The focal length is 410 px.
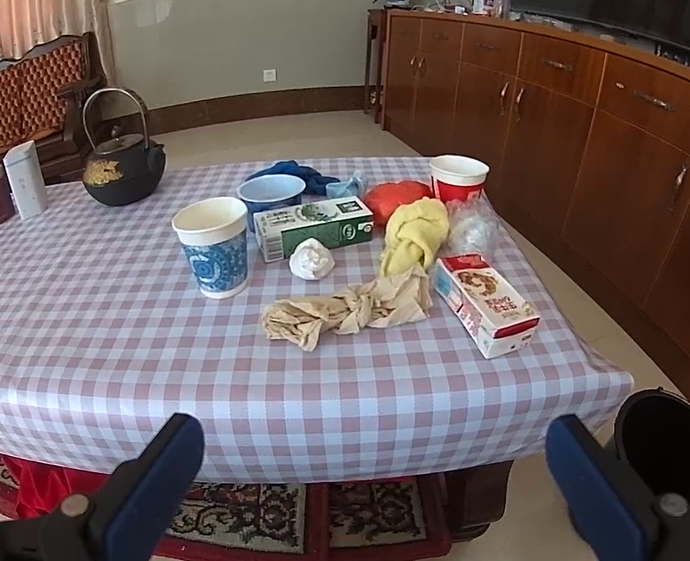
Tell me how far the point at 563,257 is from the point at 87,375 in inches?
51.68

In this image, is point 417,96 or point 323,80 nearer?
point 417,96

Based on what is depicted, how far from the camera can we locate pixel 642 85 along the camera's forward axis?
0.754 metres

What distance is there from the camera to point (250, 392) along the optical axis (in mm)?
308

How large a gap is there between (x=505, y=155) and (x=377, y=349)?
4.266ft

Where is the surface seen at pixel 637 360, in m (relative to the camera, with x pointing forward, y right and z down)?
(0.899, 0.800, 0.212)

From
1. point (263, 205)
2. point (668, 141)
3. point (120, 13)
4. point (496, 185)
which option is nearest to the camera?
point (263, 205)

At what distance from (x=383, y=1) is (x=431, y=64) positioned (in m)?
1.033

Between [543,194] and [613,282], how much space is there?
39.2 centimetres

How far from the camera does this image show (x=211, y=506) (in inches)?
21.34

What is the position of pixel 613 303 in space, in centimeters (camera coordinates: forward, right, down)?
(102.3, 79.2, 6.2)

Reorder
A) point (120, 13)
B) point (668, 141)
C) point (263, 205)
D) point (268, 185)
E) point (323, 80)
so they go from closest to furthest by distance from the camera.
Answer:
point (263, 205) < point (268, 185) < point (668, 141) < point (120, 13) < point (323, 80)

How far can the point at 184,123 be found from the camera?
2.507 metres

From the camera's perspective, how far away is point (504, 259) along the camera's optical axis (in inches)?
17.84

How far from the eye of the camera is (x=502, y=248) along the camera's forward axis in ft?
1.552

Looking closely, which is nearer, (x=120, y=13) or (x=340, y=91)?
(x=120, y=13)

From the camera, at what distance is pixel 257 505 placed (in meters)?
0.546

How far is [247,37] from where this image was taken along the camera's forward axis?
7.512 feet

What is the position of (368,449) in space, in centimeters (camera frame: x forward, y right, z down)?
(32.0, 1.8, 14.0)

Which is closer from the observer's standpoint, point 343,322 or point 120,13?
point 343,322

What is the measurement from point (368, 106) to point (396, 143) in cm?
65.3

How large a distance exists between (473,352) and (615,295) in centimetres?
95.4

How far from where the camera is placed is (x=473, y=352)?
33.9 cm
